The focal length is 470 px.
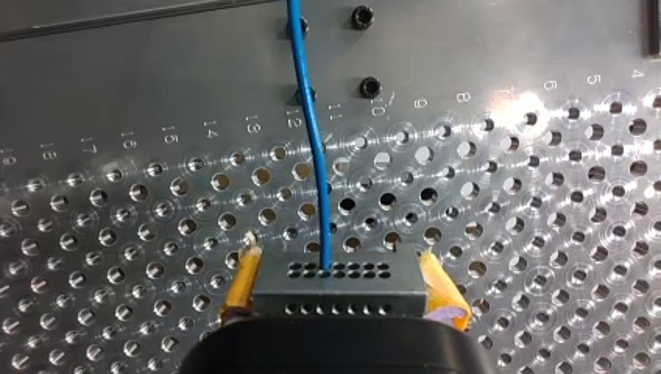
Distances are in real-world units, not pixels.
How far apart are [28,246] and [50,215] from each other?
2.0 cm

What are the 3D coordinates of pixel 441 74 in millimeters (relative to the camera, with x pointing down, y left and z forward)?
(-59, -51, 218)

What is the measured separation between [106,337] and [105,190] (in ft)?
0.252

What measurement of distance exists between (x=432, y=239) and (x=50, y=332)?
0.202 m

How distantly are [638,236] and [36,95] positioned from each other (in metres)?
0.297

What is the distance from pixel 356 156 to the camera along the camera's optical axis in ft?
0.741

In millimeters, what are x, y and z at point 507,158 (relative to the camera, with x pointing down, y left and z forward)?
(-20, -84, 225)

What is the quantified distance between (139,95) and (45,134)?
50 millimetres

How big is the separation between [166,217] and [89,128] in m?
0.055

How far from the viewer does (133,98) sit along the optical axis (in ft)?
0.729

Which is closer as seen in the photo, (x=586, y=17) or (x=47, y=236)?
(x=586, y=17)

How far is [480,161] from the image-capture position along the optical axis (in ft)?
0.740

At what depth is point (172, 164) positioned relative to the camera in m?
0.227

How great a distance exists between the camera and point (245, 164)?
0.745ft

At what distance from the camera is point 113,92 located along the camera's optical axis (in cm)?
22.2

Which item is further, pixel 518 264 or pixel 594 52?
pixel 518 264

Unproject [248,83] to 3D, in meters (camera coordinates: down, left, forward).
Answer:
(-0.055, 0.039, 0.220)

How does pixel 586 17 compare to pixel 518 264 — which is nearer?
pixel 586 17

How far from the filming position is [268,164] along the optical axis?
8.94 inches

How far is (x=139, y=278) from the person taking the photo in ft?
0.781

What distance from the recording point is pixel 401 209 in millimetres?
230
